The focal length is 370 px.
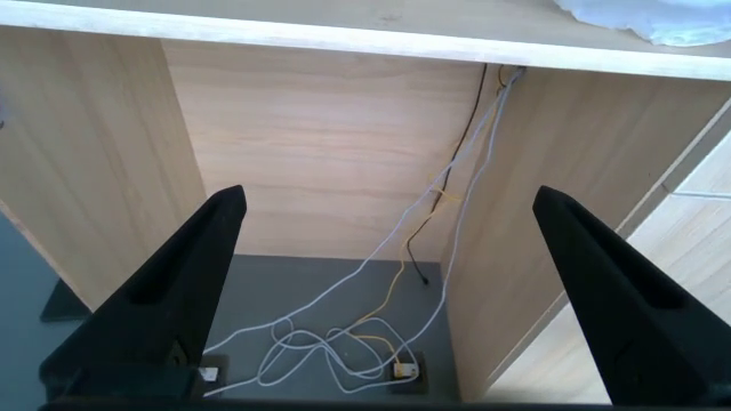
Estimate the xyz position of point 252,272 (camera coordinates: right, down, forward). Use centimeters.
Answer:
(-39.4, 20.8, 131.3)

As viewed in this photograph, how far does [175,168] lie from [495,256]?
0.81m

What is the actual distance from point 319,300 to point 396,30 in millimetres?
1108

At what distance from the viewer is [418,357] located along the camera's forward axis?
116.1 cm

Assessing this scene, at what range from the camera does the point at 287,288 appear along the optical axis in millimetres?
1283

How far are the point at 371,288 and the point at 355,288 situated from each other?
0.180ft

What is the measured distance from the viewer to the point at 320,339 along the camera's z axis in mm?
1177

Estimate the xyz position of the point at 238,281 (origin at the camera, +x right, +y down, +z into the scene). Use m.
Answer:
(-0.438, 0.236, 1.287)

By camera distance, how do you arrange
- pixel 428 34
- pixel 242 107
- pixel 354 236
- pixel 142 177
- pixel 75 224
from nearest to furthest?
pixel 428 34 → pixel 75 224 → pixel 142 177 → pixel 242 107 → pixel 354 236

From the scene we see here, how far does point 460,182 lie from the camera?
1095mm

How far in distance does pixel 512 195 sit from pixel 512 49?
642 millimetres

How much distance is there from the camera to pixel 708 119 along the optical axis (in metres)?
0.41

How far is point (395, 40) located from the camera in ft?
0.81

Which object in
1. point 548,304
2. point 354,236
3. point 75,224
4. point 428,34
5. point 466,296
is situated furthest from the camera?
point 354,236

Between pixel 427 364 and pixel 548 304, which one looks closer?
pixel 548 304

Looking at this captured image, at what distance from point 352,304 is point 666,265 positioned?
0.91 m

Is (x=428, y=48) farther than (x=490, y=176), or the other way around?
(x=490, y=176)

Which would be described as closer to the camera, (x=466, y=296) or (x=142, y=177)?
(x=142, y=177)

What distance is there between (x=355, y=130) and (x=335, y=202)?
0.892 ft

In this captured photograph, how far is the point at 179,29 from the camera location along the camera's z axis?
0.24 metres

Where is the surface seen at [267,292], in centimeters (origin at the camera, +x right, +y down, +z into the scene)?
(-33.0, 27.0, 126.7)

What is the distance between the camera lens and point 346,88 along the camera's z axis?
0.89 meters

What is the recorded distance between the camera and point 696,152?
42.1cm
